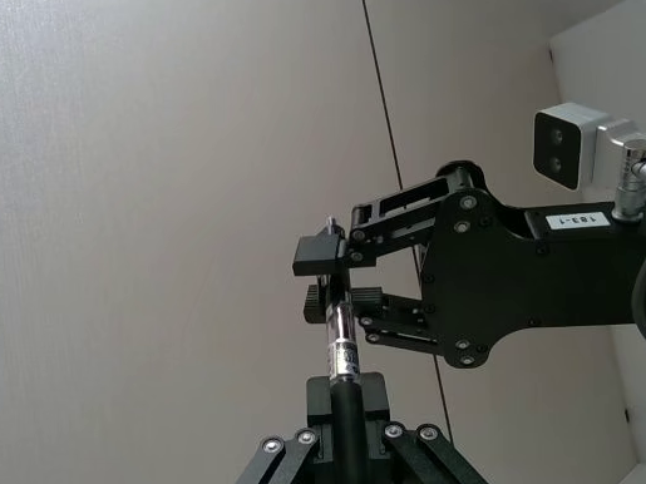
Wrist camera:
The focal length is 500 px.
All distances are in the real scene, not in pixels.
1. Report the point-to-point distance between pixel x=474, y=383 and pixel x=533, y=460.
Approximately 0.140 metres
2. If you measured straight from pixel x=64, y=59 to pixel x=443, y=65 with a ruler, what would you get?
Approximately 0.434 metres
3. Depth to pixel x=64, y=59, please.
Approximately 0.346 metres
4. does pixel x=265, y=148 sit closer to the lens than pixel x=102, y=13 does
No
5. Which of these is closer to the viewer: pixel x=265, y=245 or pixel x=533, y=460?
Pixel x=265, y=245
